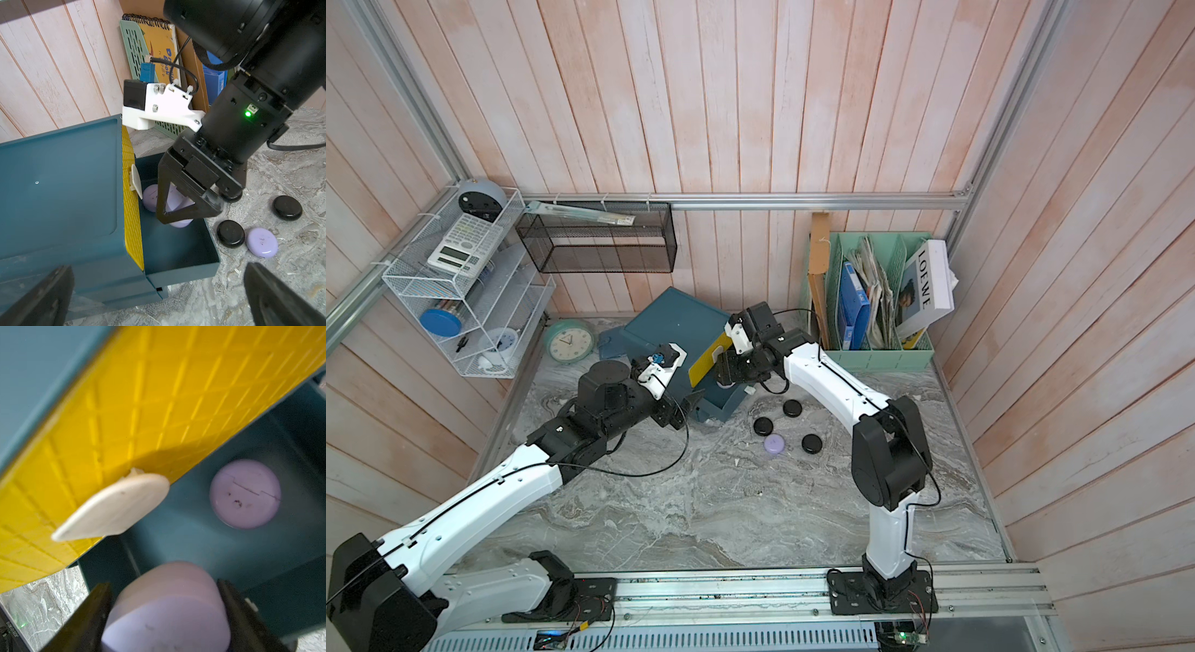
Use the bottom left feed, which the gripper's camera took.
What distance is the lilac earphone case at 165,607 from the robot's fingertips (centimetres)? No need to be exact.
About 3 centimetres
